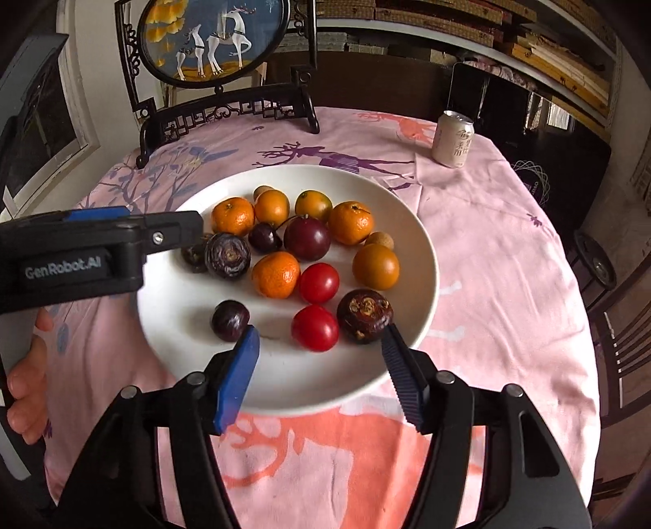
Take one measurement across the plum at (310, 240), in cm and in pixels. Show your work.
Physical span ≈ 3.9 cm
Opposite edges: (288, 225), (327, 252)
Apparent span = √((327 - 288)² + (252 - 225)²) = 47 px
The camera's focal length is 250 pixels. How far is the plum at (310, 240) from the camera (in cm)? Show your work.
Distance from the camera = focal length × physical span / apparent span = 250 × 3.9 / 47 = 20.7 cm
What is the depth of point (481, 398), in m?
0.07
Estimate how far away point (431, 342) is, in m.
0.18
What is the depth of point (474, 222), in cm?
26.4
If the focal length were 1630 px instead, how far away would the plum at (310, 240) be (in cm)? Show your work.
Distance from the camera = focal length × physical span / apparent span = 1630 × 3.9 / 47 = 135.3 cm
